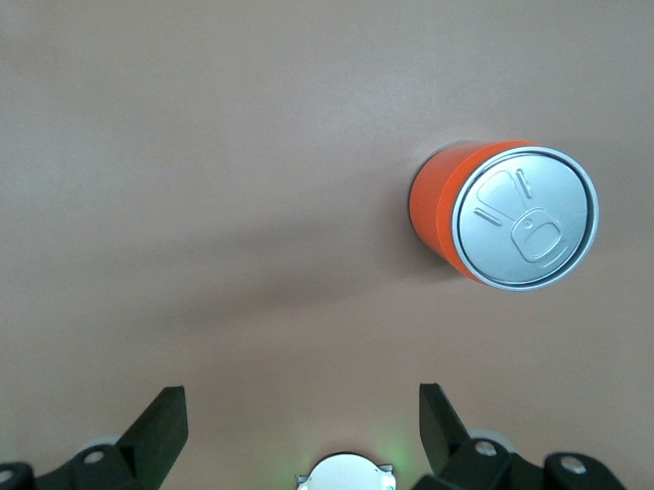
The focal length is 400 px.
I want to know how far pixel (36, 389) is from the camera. 718 millimeters.
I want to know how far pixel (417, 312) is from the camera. 675 millimeters.
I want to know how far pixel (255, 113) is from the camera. 603 millimeters.
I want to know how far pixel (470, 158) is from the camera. 452 millimeters.
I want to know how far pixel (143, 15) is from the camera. 573 millimeters.
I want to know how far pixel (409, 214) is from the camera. 636 millimeters.
